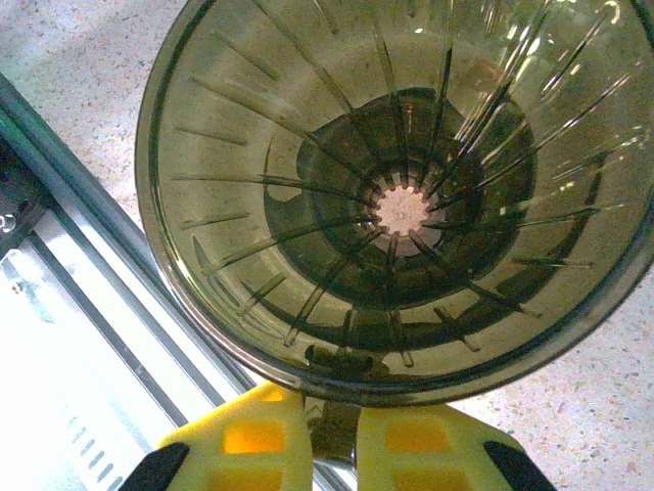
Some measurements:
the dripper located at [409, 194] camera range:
17 cm
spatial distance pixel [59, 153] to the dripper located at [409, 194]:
29 cm
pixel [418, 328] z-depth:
9 cm
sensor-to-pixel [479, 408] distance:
22 cm
